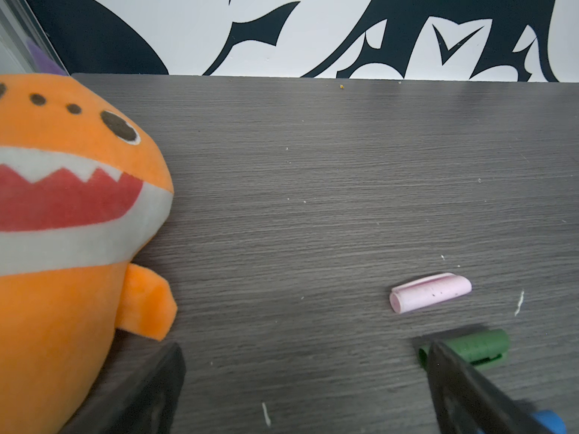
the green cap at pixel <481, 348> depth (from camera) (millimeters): 154
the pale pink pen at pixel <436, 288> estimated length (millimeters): 59
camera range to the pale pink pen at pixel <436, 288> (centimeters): 17.5
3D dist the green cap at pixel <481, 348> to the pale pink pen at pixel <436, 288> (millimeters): 39
